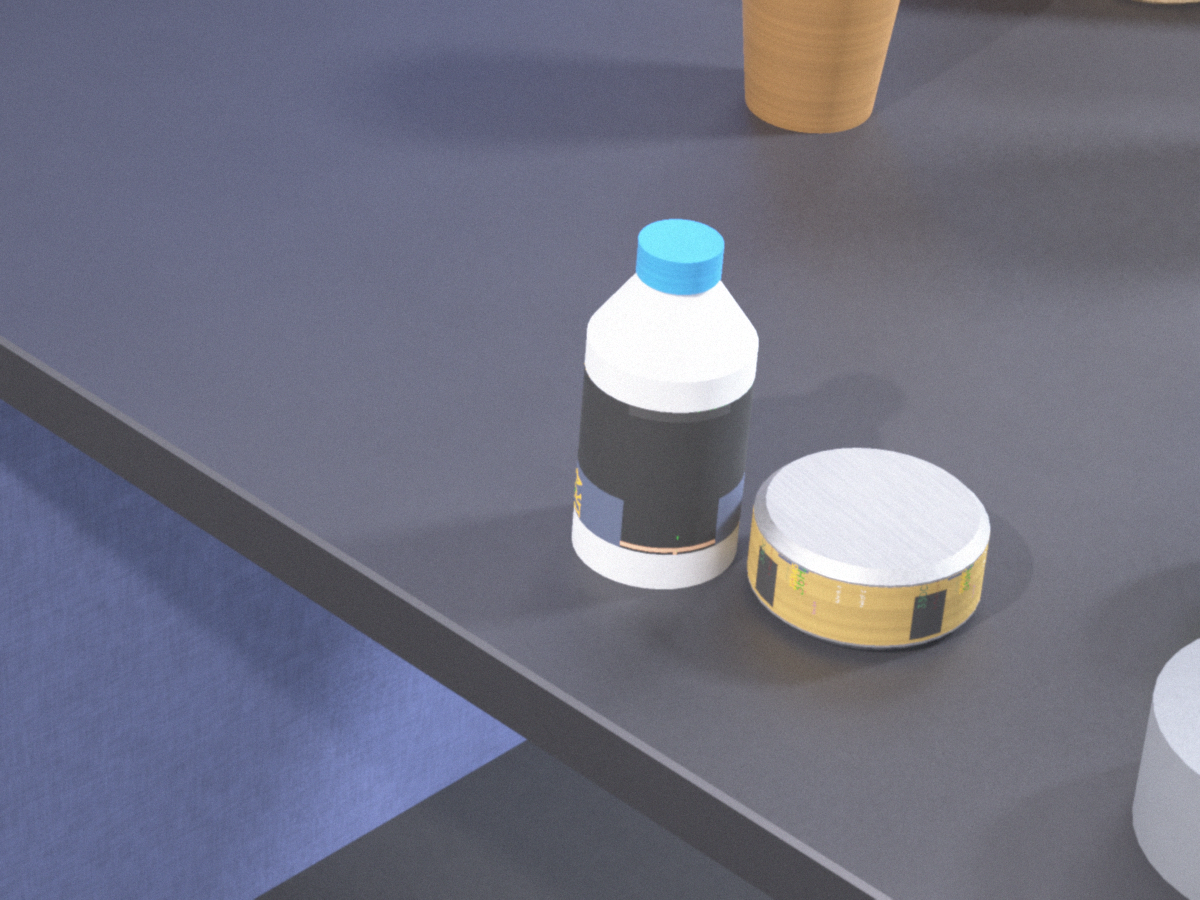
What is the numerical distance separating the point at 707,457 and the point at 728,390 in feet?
0.09

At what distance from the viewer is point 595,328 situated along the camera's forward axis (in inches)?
52.38

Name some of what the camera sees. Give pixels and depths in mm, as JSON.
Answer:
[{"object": "can", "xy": [868, 548], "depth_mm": 1328}]

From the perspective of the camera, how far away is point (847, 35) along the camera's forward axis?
162.5 cm

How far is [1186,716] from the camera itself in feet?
4.06

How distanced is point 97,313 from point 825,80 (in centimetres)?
34.8

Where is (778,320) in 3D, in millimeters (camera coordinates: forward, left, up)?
(1522, -72, 52)

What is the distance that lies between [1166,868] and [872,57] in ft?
1.68

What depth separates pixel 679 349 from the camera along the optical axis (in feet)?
4.30

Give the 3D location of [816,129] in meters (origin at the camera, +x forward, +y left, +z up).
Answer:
(1.655, -0.095, 0.141)

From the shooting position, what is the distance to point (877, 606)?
1.32 m

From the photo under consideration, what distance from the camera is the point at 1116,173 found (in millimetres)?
1644

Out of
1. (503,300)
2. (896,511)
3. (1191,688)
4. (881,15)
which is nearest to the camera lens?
(1191,688)

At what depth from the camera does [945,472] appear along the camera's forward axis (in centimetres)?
137.2

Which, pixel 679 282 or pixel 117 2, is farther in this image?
pixel 117 2

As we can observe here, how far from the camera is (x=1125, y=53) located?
1741 mm

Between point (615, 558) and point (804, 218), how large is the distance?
0.931 feet

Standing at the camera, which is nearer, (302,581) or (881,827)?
(881,827)
